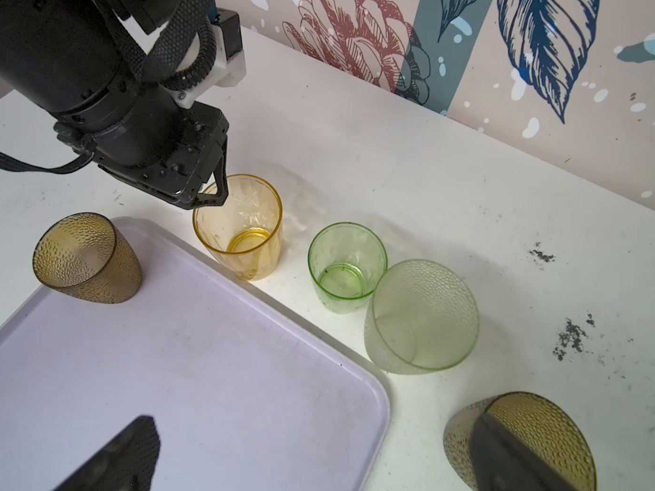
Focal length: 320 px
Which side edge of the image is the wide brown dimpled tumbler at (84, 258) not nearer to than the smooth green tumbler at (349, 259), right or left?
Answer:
right
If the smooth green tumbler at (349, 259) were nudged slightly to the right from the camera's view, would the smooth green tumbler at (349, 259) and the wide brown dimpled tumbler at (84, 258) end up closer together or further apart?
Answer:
further apart
